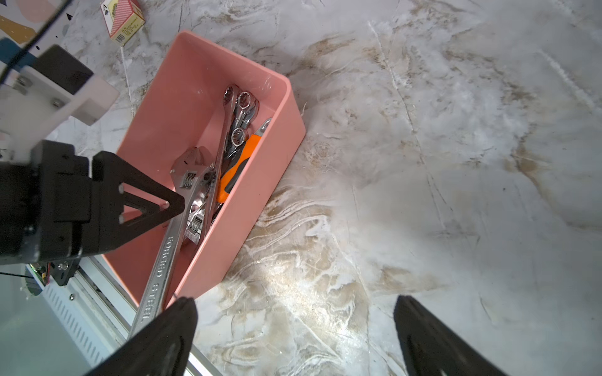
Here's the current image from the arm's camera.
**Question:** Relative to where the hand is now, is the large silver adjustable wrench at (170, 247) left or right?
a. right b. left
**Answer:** b

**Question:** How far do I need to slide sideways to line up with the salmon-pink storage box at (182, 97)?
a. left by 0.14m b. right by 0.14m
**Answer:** a

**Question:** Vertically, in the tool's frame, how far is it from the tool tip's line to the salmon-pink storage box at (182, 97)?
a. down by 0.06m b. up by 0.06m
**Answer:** b

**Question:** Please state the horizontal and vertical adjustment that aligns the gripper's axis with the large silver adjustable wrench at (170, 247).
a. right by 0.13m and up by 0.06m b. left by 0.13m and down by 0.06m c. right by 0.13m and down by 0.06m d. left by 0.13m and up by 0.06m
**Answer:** b

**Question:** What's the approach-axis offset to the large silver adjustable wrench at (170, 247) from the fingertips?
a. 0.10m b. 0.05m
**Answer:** a

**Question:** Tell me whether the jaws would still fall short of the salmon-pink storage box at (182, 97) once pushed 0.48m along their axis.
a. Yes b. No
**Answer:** b

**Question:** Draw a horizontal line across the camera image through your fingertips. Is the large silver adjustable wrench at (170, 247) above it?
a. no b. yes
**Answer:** b

